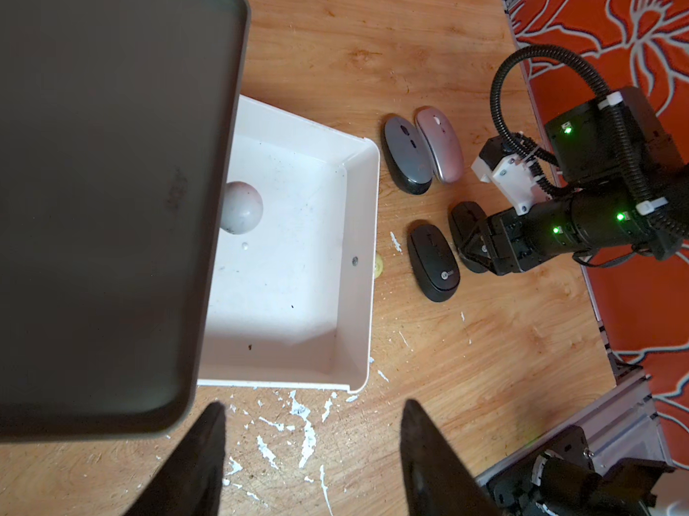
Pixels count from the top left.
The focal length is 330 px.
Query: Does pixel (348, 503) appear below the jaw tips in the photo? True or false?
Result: True.
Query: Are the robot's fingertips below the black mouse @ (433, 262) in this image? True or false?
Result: True.
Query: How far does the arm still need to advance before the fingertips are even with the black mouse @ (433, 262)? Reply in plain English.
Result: The along-axis distance from the fingertips to the black mouse @ (433, 262) works out to 30.7 cm.
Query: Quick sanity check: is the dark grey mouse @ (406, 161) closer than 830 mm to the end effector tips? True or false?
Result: True
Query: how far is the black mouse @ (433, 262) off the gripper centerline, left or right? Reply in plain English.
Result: Lining my fingers up with the black mouse @ (433, 262) takes a sideways move of 16.0 cm to the right.
